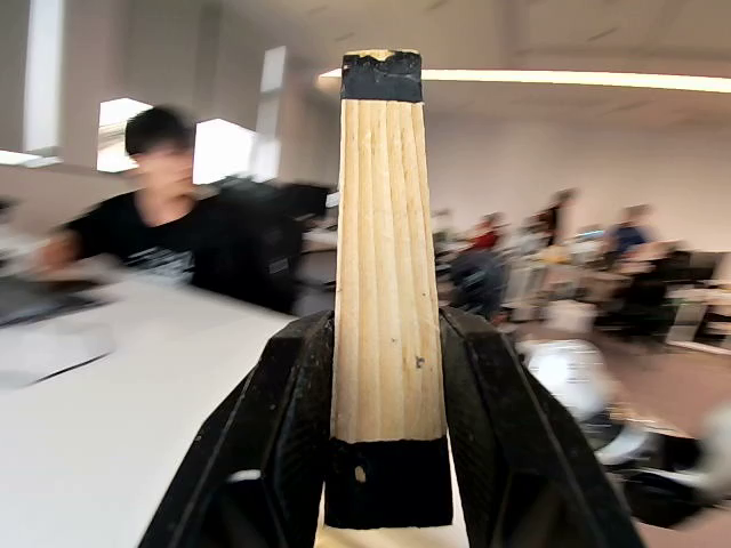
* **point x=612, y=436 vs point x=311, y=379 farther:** point x=612, y=436
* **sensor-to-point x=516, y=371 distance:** 6.4 centimeters
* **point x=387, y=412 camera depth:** 8.1 centimeters
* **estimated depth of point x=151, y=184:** 90.9 centimeters
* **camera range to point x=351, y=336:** 8.8 centimeters
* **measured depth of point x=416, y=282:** 9.4 centimeters
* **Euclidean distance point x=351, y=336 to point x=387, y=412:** 2.0 centimeters
